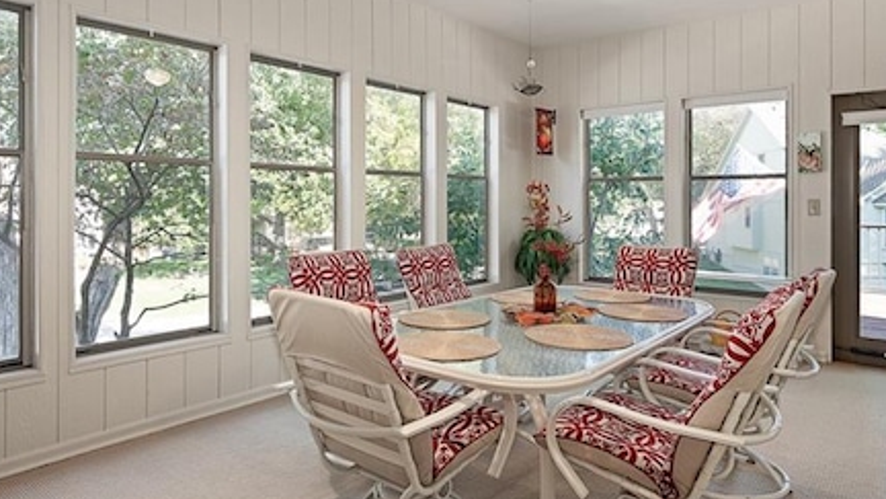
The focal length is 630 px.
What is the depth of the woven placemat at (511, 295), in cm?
342.0
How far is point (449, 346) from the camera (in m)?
2.324
